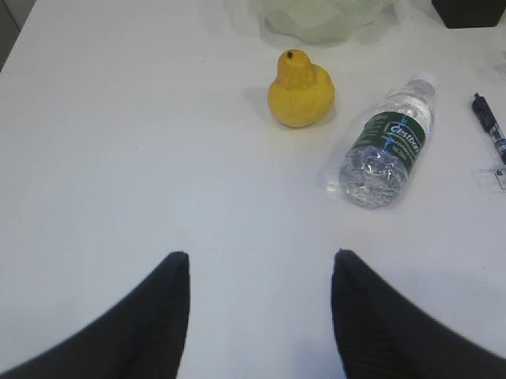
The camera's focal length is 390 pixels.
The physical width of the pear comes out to 0.07 m.
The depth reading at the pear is 0.41 m.
